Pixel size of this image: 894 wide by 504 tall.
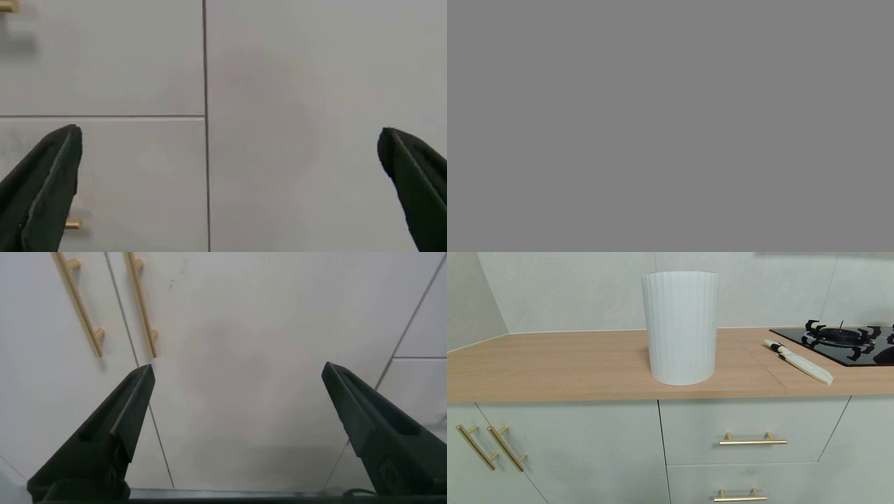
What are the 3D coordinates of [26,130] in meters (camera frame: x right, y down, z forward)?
(-0.192, 0.005, 0.375)

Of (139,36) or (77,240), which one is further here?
(77,240)

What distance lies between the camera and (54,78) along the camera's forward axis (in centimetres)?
34.4

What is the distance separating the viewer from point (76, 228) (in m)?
0.456

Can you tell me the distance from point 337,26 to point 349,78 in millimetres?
52

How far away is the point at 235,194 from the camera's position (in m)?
0.445

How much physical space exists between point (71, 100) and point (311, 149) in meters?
0.240

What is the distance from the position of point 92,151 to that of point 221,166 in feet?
0.443

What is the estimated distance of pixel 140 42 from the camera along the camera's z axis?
1.082 feet

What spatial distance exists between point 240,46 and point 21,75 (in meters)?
0.192

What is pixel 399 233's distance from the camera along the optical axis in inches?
19.63

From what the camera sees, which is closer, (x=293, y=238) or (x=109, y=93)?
(x=109, y=93)

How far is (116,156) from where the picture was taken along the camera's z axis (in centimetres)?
40.0

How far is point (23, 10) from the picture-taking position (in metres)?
0.306

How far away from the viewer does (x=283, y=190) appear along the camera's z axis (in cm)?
44.4

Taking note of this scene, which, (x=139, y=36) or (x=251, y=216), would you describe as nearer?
(x=139, y=36)

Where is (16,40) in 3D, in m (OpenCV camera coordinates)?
(-0.172, -0.071, 0.321)

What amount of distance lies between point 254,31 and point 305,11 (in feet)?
0.140

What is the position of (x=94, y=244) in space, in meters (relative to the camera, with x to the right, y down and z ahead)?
(-0.166, 0.152, 0.490)

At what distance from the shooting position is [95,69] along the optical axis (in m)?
0.341

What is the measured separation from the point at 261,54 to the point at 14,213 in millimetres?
284
